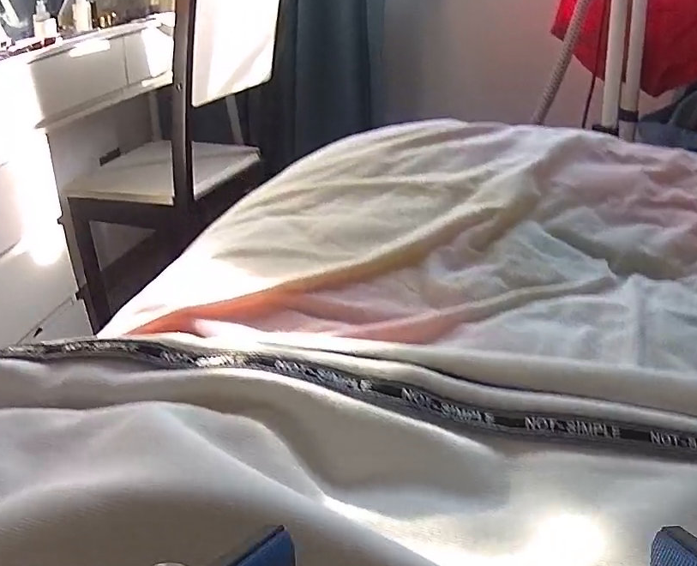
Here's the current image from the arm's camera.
Query: Which one's further back, the cream-white garment at (381, 470) or the dark chair at (210, 68)?
Result: the dark chair
Query: What is the distance between the camera and the spot at (147, 113) in meters?
Result: 1.889 m
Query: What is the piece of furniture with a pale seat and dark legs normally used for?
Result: Sitting on
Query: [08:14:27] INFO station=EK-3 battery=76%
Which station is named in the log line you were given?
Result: EK-3
Query: depth check: the spot at (84, 109) vs the bed at (639, 231), which is farther
Result: the spot at (84, 109)
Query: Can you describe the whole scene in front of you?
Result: I see a sunlit room with a rumpled, pale bedspread, and a cream cloth with a dark lettered trim lies closest to me. A chair with dark legs stands by a white desk with drawers on the left. Dark curtains, white poles and something red are in the background.
Query: Estimate the true distance between the spot at (314, 226) and the cream-white garment at (381, 470). Answer in meters.
Result: 0.273 m
